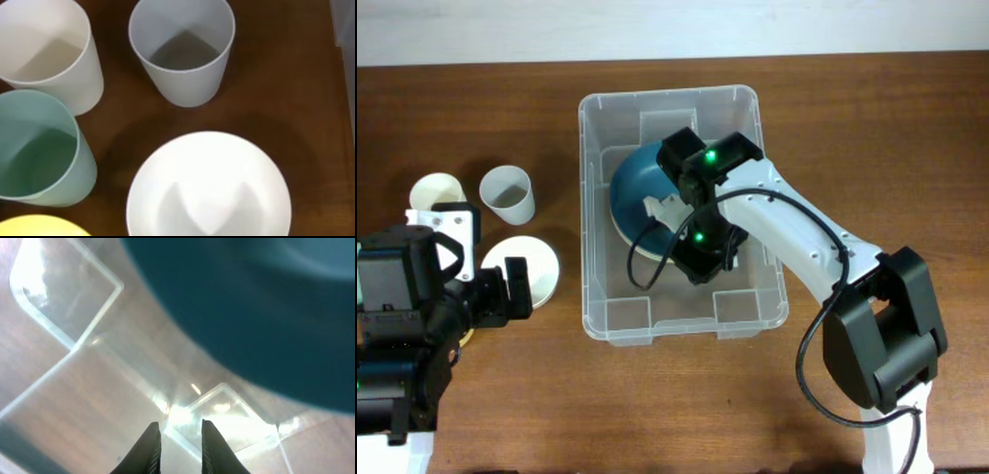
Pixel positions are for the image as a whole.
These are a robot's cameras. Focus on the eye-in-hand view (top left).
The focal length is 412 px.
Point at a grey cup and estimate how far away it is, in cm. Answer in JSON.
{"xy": [181, 40], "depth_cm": 36.5}
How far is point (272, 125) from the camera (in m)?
0.37
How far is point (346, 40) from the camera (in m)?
0.38
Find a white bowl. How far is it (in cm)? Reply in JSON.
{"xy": [207, 211], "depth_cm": 34.4}
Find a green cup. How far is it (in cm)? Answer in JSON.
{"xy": [24, 148], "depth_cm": 32.9}
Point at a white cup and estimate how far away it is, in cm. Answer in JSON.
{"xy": [35, 47], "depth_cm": 33.7}
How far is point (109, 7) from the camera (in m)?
0.40
